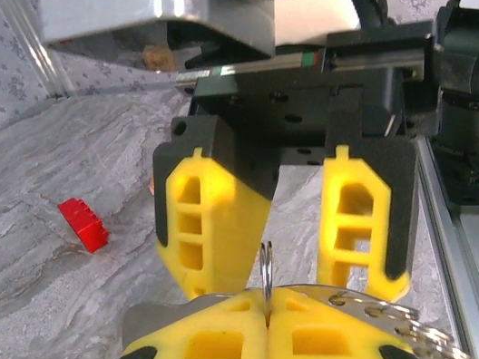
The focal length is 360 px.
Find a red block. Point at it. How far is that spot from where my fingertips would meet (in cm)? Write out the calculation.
Where the fingertips would meet: at (265, 310), depth ≈ 9.3 cm
Red block: at (83, 223), depth ≈ 35.0 cm
Ahead = object depth - fingertip depth = 35.0 - 9.3 = 25.7 cm
Right of the fingertips ≈ -17.6 cm
Down from the fingertips ≈ 1.2 cm
Total distance = sqrt(ahead^2 + right^2 + down^2) = sqrt(25.7^2 + (-17.6)^2 + 1.2^2) = 31.2 cm
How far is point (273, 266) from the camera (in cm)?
30.9
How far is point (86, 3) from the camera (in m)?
0.069
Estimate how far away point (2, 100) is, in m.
0.696
